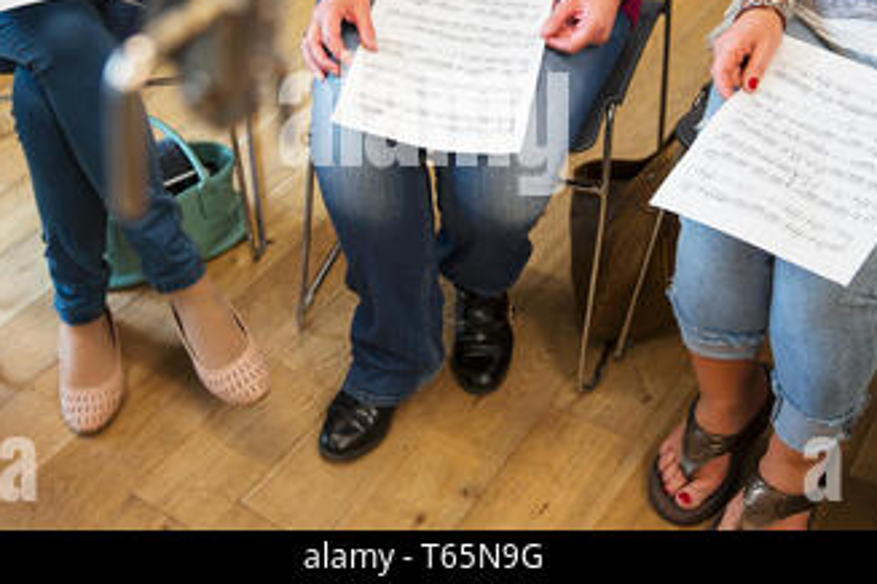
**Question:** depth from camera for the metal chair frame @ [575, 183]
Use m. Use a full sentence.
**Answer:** The metal chair frame @ [575, 183] appears at a camera distance of 1.990 m.

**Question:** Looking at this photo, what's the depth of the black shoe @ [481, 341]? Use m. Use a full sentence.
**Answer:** Seen from the camera, the black shoe @ [481, 341] lies at a depth of 2.078 m.

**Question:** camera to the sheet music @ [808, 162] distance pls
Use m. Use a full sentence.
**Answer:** Relative to the camera, the sheet music @ [808, 162] sits at a depth of 1.758 m.

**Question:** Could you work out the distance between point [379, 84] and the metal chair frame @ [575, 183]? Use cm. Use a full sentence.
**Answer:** In the real scene, point [379, 84] and the metal chair frame @ [575, 183] are separated by 27.5 cm, point to point.

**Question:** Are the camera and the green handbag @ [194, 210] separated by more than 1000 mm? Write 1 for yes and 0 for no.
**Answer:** 1

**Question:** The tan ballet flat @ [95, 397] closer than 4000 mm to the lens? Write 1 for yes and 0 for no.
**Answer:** 1

